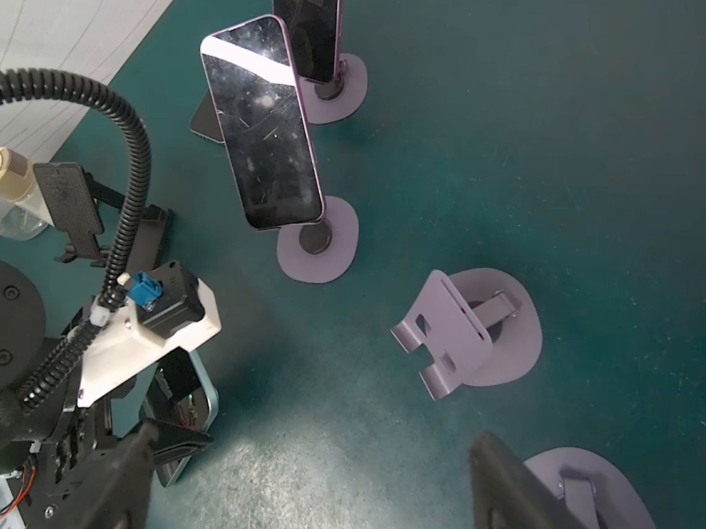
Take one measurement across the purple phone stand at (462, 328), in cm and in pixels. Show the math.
Actual size ≈ 10.4 cm
Edges: (400, 344), (535, 310)
Apparent size = √((535 - 400)² + (344 - 310)²) = 139 px
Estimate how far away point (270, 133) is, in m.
0.324
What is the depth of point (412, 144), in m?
0.406
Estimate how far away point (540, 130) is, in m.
0.365
